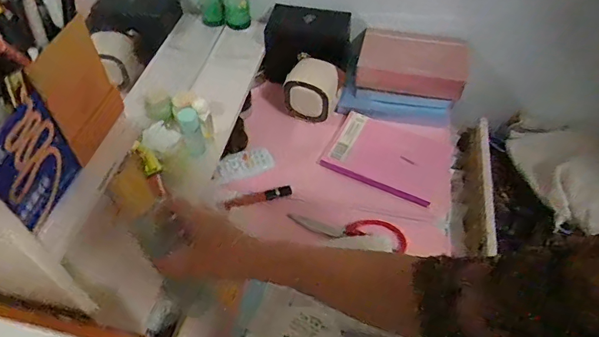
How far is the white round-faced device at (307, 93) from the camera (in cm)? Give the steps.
Edge pixels: (311, 57), (311, 122)
True size parallel to the image plane ≈ 12.3 cm
Size in the image = 122 − 57 = 65 px
Focal length ≈ 440 px
Distance = focal length × true size / size in the image = 440 × 12.3 / 65 = 83.3 cm
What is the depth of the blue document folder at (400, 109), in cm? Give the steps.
Edge pixels: (339, 99), (449, 115)
True size parallel to the image plane ≈ 21.0 cm
Size in the image = √((449 − 339)² + (115 − 99)²) = 111 px
Distance = focal length × true size / size in the image = 440 × 21.0 / 111 = 83.2 cm
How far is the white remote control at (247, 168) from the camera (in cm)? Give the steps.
Edge pixels: (212, 178), (274, 159)
True size parallel to the image plane ≈ 11.1 cm
Size in the image = √((274 − 212)² + (178 − 159)²) = 65 px
Distance = focal length × true size / size in the image = 440 × 11.1 / 65 = 75.1 cm
